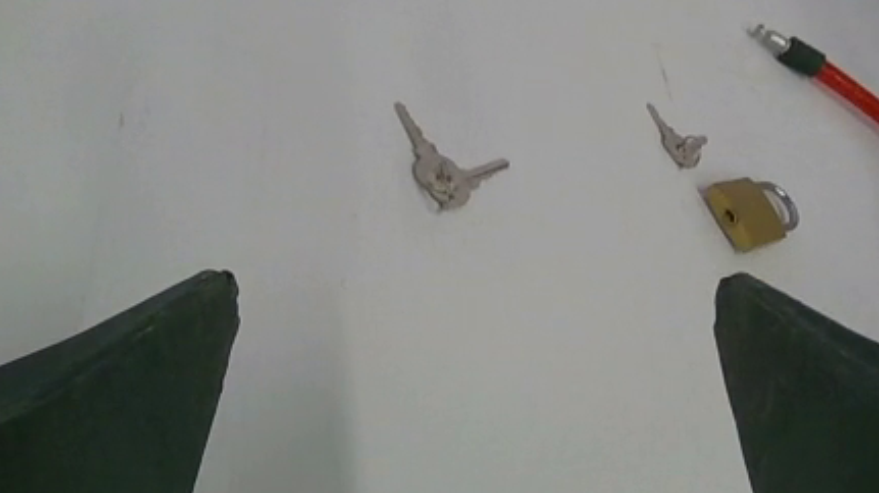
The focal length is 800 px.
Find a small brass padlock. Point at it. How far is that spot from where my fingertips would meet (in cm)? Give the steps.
Where the fingertips would meet: at (472, 292), depth: about 14.9 cm
Small brass padlock: at (753, 210), depth: about 39.2 cm
Ahead = object depth - fingertip depth = 39.2 - 14.9 = 24.3 cm
Right of the fingertips: about 13.3 cm
Down from the fingertips: about -1.0 cm
Distance = sqrt(ahead^2 + right^2 + down^2) = sqrt(24.3^2 + 13.3^2 + (-1.0)^2) = 27.7 cm
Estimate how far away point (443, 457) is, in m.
0.254
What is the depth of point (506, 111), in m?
0.360
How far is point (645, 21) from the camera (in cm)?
46.2
